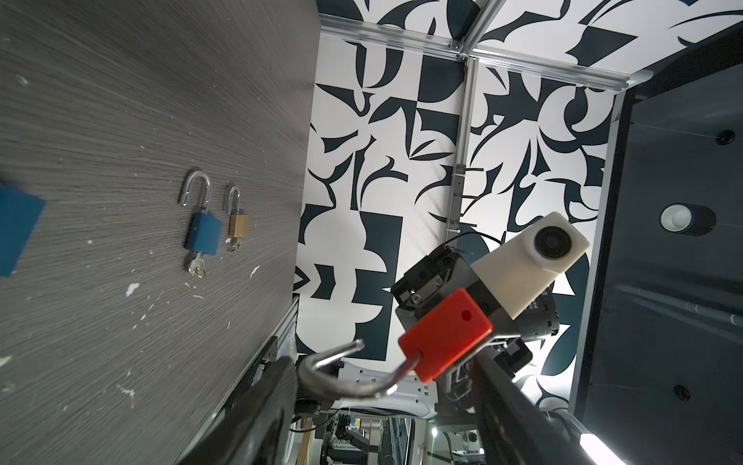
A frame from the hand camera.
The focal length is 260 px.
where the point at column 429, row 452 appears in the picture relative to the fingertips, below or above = below
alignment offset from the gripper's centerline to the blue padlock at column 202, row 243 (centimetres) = 17.4 to the left, 4.4 down
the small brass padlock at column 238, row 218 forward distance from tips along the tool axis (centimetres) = 24.1
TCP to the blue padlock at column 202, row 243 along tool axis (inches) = 6.4
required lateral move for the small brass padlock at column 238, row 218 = left
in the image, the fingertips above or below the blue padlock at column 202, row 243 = below
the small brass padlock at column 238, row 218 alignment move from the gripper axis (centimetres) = 17.9 to the left, 5.8 down
